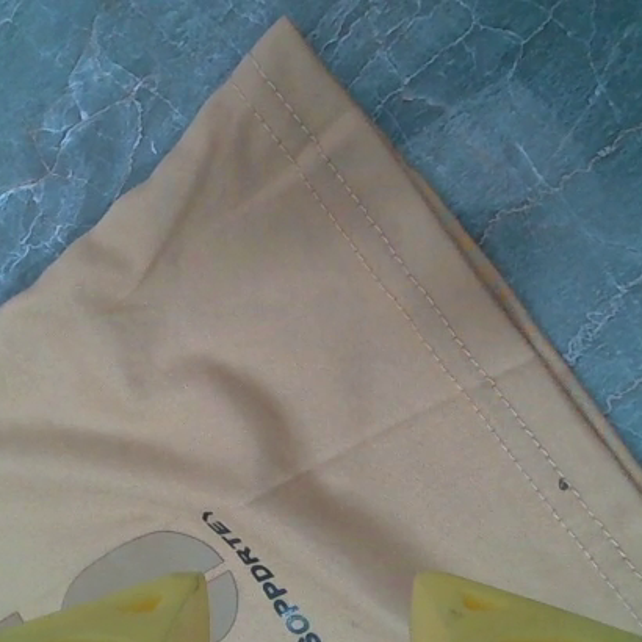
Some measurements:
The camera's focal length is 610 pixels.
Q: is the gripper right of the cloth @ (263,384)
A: Yes.
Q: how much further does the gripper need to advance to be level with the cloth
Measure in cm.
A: 6.5 cm.
